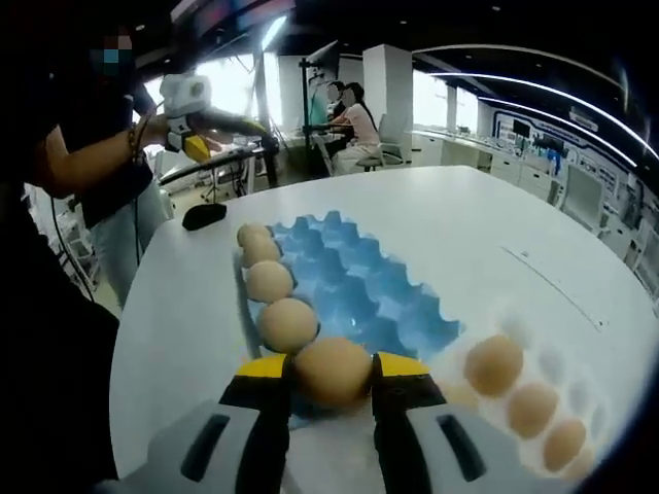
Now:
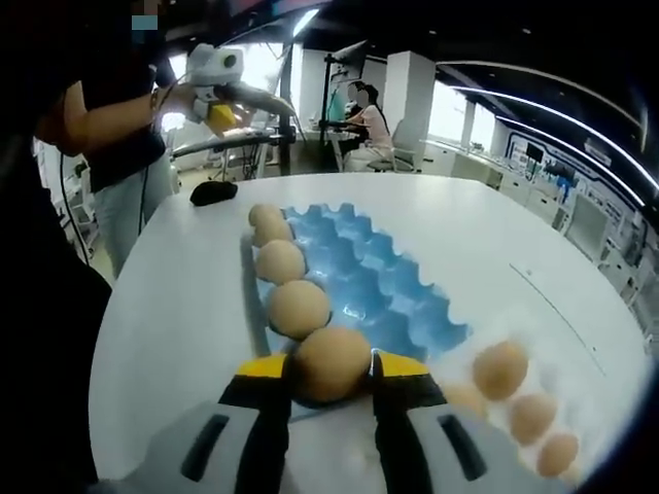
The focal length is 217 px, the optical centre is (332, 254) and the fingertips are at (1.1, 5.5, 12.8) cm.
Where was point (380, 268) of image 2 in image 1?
[365, 275]
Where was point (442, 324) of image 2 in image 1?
[434, 322]
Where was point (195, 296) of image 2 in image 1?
[195, 320]
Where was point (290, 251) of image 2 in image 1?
[277, 270]
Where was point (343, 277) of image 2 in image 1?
[330, 288]
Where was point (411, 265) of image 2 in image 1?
[398, 266]
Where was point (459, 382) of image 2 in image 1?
[451, 380]
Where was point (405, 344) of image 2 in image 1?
[397, 346]
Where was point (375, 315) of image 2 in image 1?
[364, 322]
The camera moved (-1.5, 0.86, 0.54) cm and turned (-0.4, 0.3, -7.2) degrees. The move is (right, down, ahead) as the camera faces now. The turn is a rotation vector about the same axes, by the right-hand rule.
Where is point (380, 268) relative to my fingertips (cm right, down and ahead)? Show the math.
In image 1: (365, 275)
Lens distortion: small
Corrected for the turn = (365, 275) rotated by (0.4, -0.3, 7.2) degrees = (361, 277)
Parallax in x = 361 − 380 = -19 px
Pixels from centre = 361 − 332 = 29 px
Depth = (focal length × move right − pixels from centre × move ahead) ÷ parallax = (217 × (-1.5) − 29 × 0.54) ÷ (-19) = (-325.5 − 15.66) ÷ (-19) = -341.16 ÷ (-19) = 18.0 cm
Right of the camera = (x − centre x) × depth ÷ focal length = (380 − 332) × 18.0 ÷ 217 = 4.0 cm
Down from the camera = (y − centre y) × depth ÷ focal length = (268 − 254) × 18.0 ÷ 217 = 1.2 cm
Offset = (right, down, depth) − fingertips = (4.0, 1.2, 18.0) − (1.1, 5.5, 12.8) = (2.9, -4.3, 5.2) cm
Between the fingers? no
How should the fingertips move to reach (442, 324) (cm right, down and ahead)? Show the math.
In image 1: (434, 322)
Lens distortion: too large to triangulate
Estimated depth ≈ 15.3 cm
Right of the camera ≈ 8.9 cm
Down from the camera ≈ 5.7 cm
Offset = (right, down, depth) − fingertips = (8.9, 5.7, 15.3) − (1.1, 5.5, 12.8) = (7.8, 0.2, 2.5) cm
Between the fingers? no
